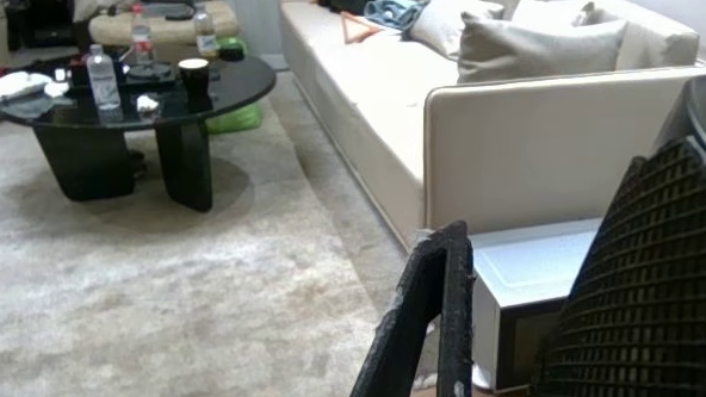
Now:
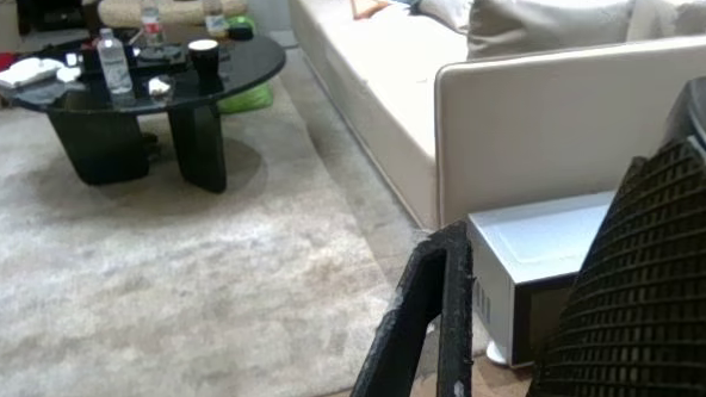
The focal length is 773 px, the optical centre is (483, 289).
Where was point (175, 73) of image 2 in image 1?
[165, 91]
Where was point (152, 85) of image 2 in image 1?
[140, 102]
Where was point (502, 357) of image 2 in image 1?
[486, 381]
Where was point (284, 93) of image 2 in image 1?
[273, 115]
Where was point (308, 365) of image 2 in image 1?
[289, 386]
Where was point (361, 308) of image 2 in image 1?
[345, 330]
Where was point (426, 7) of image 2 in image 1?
[417, 34]
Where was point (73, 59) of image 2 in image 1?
[61, 74]
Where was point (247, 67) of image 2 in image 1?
[237, 87]
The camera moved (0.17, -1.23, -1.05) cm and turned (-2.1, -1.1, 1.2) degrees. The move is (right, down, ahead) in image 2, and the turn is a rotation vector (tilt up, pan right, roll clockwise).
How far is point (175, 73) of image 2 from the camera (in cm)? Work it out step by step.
Match in image 1: (165, 91)
Lens distortion: small
Corrected for the turn = (165, 91) rotated by (2.1, 1.1, -1.2) degrees = (175, 69)
Shift in y = 69 - 73 = -4 px, too small to triangulate
Estimated depth ≈ 255.6 cm
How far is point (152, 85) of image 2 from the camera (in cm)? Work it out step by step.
Match in image 1: (140, 102)
Lens distortion: small
Corrected for the turn = (140, 102) rotated by (2.1, 1.1, -1.2) degrees = (150, 81)
Shift in y = 81 - 85 = -4 px, too small to triangulate
Estimated depth ≈ 248.3 cm
